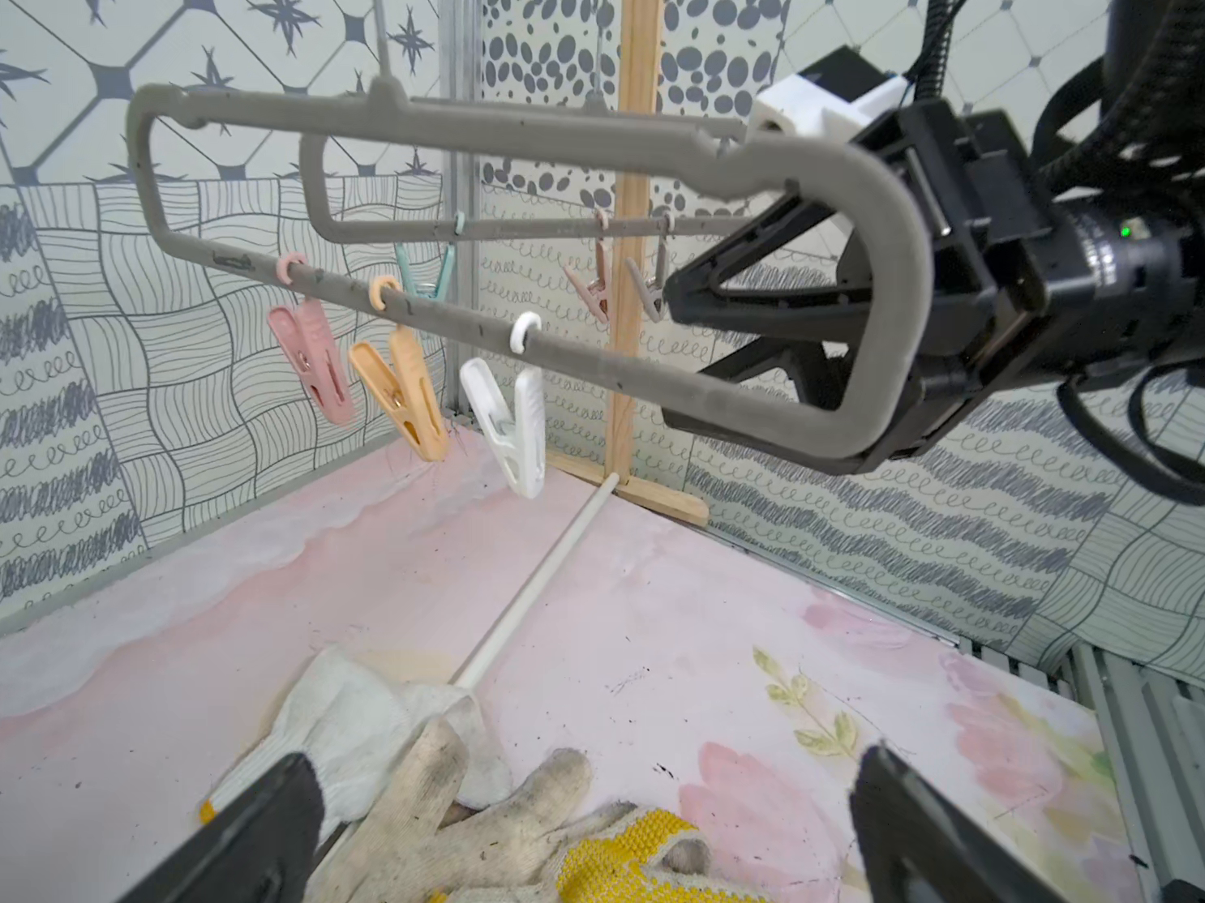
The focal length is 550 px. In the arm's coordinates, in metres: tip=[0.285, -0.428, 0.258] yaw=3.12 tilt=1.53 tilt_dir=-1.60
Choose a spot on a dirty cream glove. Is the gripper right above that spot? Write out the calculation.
Dirty cream glove: pixel (407, 825)
Going straight down, the gripper lands: below the image
Offset right in the image ≈ -0.076 m
Offset up in the image ≈ 0.104 m
Image right, in the arm's axes = (cos(yaw), sin(yaw)) = (cos(3.12), sin(3.12)) = (-1.000, 0.022)
Image up, in the arm's axes = (-sin(yaw), cos(yaw)) = (-0.022, -1.000)
Move = offset right × image right + offset up × image up = -0.076 × (-1.000, 0.022) + 0.104 × (-0.022, -1.000) = (0.074, -0.106) m
New position = tip + move = (0.285, -0.428) + (0.074, -0.106) = (0.359, -0.534) m
Distance to move = √(0.074² + (-0.106)²) = 0.129 m
Lined up (within 0.02 m)? 0.129 ≥ 0.02, so no
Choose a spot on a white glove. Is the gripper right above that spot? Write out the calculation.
White glove: pixel (349, 731)
Going straight down, the gripper lands: below the image
Offset right in the image ≈ -0.122 m
Offset up in the image ≈ 0.150 m
Image right, in the arm's axes = (cos(yaw), sin(yaw)) = (cos(3.12), sin(3.12)) = (-1.000, 0.022)
Image up, in the arm's axes = (-sin(yaw), cos(yaw)) = (-0.022, -1.000)
Move = offset right × image right + offset up × image up = -0.122 × (-1.000, 0.022) + 0.150 × (-0.022, -1.000) = (0.119, -0.153) m
New position = tip + move = (0.285, -0.428) + (0.119, -0.153) = (0.404, -0.581) m
Distance to move = √(0.119² + (-0.153)²) = 0.194 m
Lined up (within 0.02 m)? 0.194 ≥ 0.02, so no
